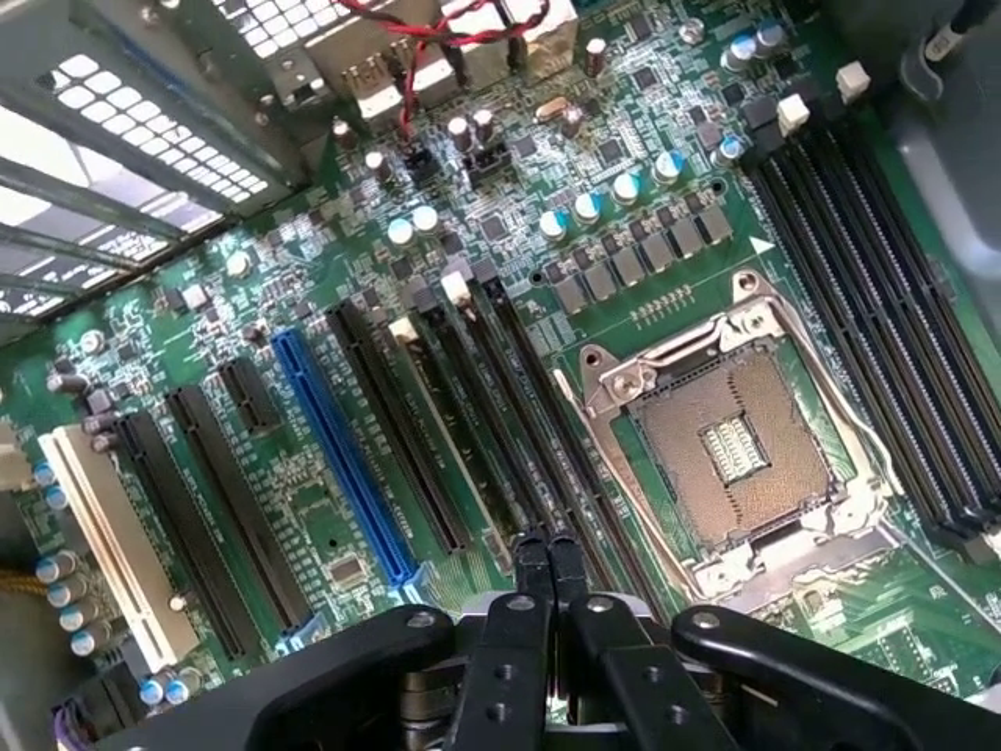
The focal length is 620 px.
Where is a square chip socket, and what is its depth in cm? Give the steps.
Position in the image: (735, 445)
Edges: (679, 330), (807, 570)
Apparent size = sqrt((807 - 679)**2 + (570 - 330)**2) = 272 px
Real size ~ 8.5 cm
Depth = focal length * real size / apparent size = 620 * 8.5 / 272 = 19.4 cm
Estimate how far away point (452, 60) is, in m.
0.191
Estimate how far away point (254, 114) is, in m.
0.180
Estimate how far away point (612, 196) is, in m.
0.202
